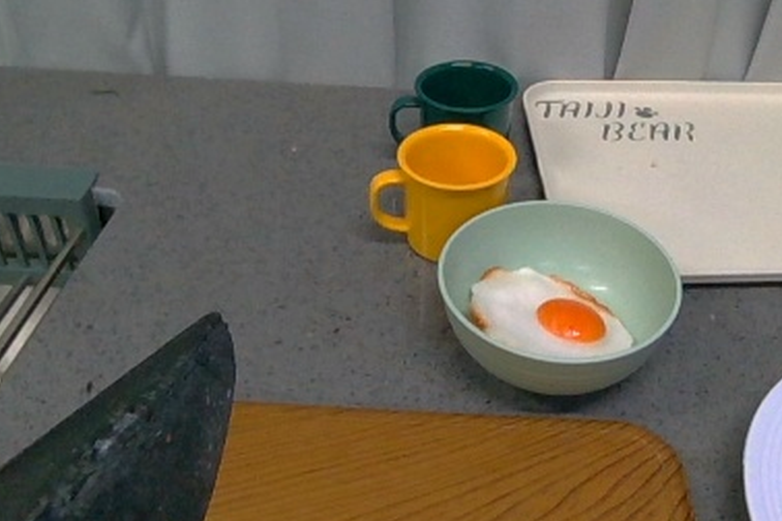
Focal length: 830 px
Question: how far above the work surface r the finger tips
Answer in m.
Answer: 0.271 metres

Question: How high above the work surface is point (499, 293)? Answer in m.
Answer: 0.030 metres

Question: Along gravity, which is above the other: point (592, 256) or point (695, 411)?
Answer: point (592, 256)

